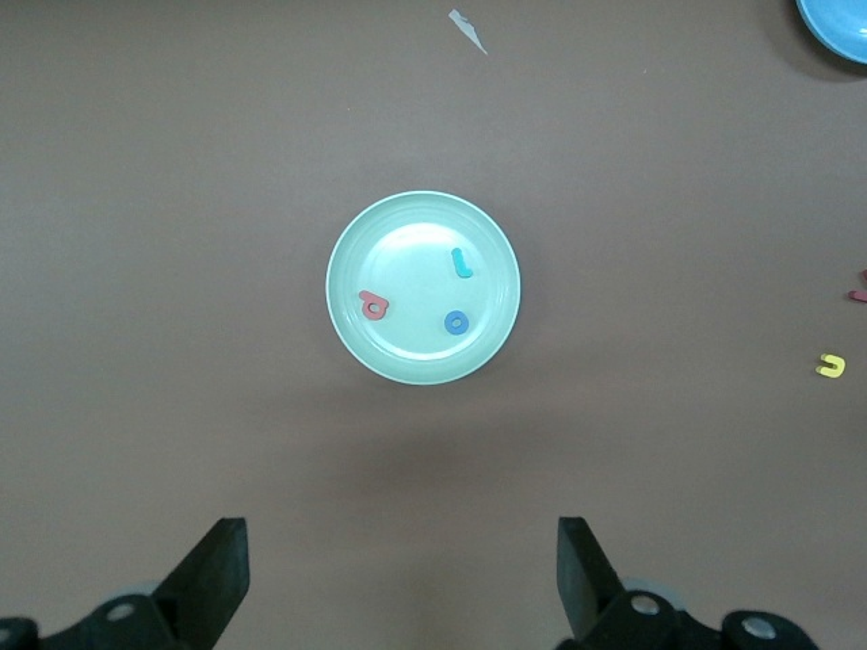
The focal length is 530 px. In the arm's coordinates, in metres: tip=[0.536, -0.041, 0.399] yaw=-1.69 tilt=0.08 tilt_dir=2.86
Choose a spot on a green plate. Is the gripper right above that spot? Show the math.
Green plate: pixel (423, 283)
Going straight down, the gripper lands at: (433, 326)
Offset right in the image: about -0.010 m
Offset up in the image: about 0.046 m
Image right, in the arm's axes = (cos(yaw), sin(yaw)) = (cos(-1.69), sin(-1.69)) = (-0.119, -0.993)
Image up, in the arm's axes = (-sin(yaw), cos(yaw)) = (0.993, -0.119)
Move = offset right * image right + offset up * image up = -0.010 * (-0.119, -0.993) + 0.046 * (0.993, -0.119) = (0.047, 0.004) m
New position = tip + move = (0.536, -0.041) + (0.047, 0.004) = (0.583, -0.037) m
Distance to move = sqrt(0.047^2 + 0.004^2) = 0.047 m
Lined up (within 0.02 m)? 0.047 >= 0.02, so no
